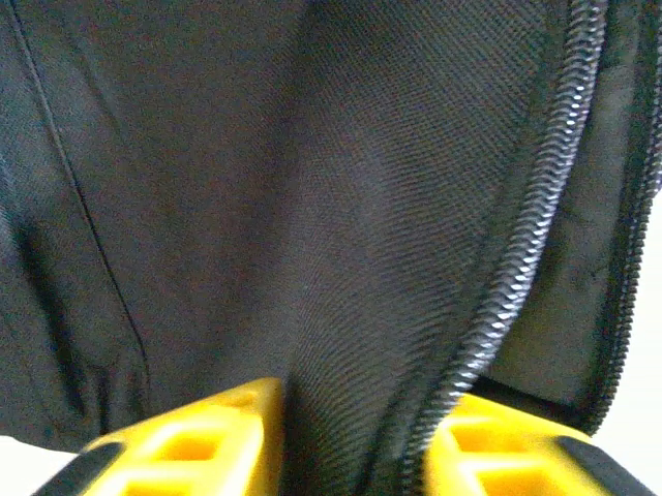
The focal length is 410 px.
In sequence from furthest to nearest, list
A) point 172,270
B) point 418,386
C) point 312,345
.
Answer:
point 172,270
point 312,345
point 418,386

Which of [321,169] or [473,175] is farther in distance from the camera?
[321,169]

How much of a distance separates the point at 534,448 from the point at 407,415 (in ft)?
0.063

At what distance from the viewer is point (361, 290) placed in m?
0.079

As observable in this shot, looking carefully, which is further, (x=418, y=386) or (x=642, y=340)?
(x=642, y=340)

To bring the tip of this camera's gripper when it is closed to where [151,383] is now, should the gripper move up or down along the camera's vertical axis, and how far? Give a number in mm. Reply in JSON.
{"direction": "down", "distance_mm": 34}

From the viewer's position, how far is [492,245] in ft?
0.212

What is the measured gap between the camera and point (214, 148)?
5.77 inches

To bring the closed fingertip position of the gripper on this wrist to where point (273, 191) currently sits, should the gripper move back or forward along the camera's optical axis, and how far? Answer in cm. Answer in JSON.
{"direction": "forward", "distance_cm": 3.4}

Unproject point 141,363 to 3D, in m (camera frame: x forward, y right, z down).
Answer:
(0.199, -0.094, 0.058)

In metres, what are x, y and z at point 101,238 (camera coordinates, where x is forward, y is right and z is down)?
(0.180, -0.102, -0.003)

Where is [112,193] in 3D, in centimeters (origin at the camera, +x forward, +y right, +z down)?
(17.0, -9.3, -2.2)

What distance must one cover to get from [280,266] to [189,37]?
0.084 meters

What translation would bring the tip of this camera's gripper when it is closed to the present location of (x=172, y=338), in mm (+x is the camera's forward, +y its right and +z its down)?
(92, -75, 8)

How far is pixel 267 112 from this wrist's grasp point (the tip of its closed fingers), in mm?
88

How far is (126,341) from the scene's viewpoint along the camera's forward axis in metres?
0.196

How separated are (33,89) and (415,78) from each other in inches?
6.07

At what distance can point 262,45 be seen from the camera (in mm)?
124

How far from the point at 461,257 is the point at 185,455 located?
0.192ft

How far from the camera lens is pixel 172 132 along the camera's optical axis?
15.1cm

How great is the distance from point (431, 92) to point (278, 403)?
0.227ft

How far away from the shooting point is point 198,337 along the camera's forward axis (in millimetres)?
175

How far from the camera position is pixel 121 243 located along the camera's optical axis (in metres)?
0.179

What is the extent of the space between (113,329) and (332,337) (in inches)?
6.21

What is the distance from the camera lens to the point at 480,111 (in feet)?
0.238

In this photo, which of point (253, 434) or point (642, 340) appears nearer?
point (253, 434)

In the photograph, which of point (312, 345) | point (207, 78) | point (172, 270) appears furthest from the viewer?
point (172, 270)
